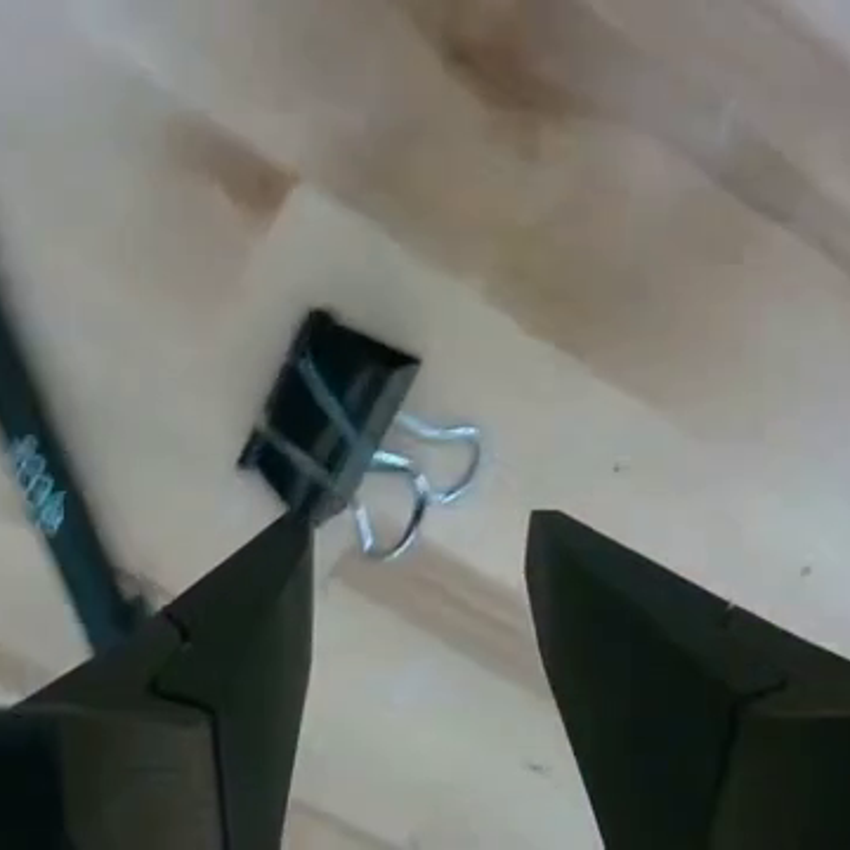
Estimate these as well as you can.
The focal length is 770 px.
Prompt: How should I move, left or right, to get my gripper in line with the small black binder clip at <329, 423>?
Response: Left

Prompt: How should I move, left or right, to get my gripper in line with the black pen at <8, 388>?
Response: Left

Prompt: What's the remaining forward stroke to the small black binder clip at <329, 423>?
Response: Around 0.9 in

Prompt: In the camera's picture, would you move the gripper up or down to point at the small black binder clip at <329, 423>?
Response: Up

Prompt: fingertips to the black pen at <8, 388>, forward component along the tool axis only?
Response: Around 1.3 in

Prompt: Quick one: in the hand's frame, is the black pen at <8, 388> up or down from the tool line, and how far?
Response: 0.6 in up

